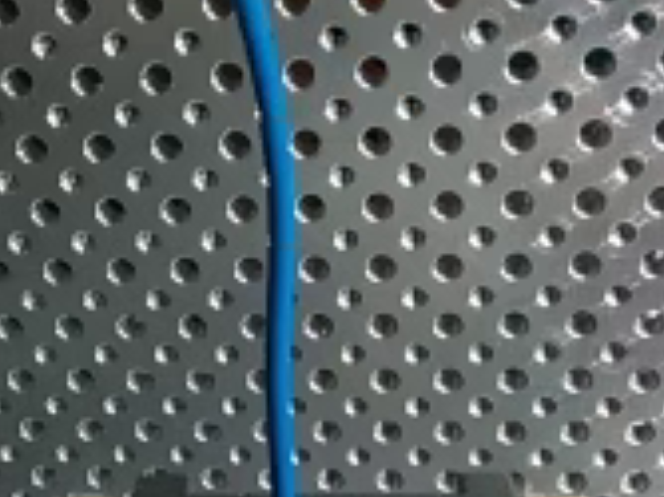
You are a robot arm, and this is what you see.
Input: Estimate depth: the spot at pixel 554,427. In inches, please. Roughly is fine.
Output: 15in
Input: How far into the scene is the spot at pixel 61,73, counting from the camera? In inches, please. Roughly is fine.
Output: 13in
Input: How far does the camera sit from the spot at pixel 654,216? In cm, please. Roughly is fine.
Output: 35cm
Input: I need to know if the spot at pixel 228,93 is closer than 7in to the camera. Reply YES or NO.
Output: NO
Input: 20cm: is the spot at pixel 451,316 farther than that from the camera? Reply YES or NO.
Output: YES
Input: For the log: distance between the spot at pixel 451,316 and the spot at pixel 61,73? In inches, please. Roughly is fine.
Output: 5in
